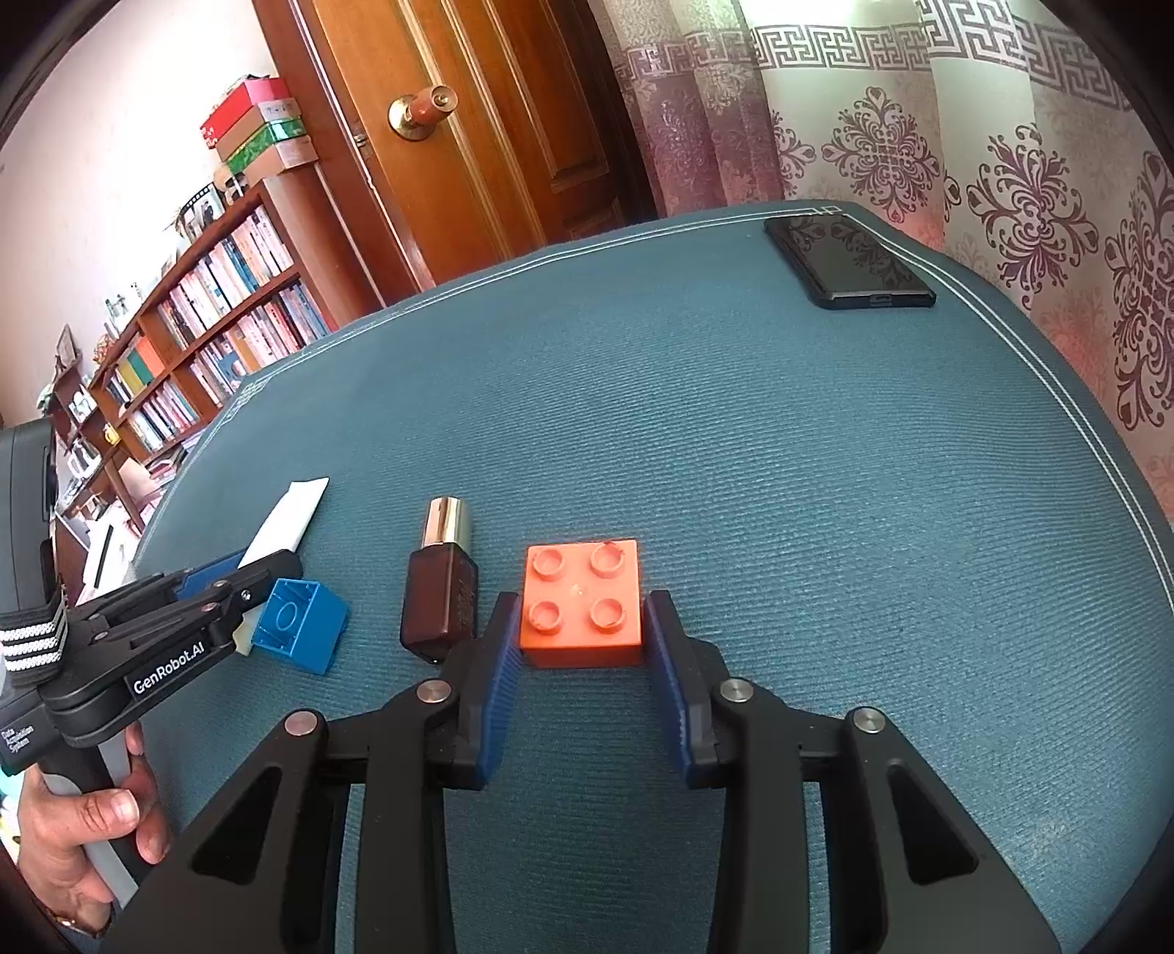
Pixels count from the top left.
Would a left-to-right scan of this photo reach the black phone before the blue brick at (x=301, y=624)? no
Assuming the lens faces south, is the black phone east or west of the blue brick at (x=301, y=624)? west
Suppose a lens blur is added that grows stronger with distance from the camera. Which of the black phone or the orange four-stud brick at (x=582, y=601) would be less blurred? the orange four-stud brick
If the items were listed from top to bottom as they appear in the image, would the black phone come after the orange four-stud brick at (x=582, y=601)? no
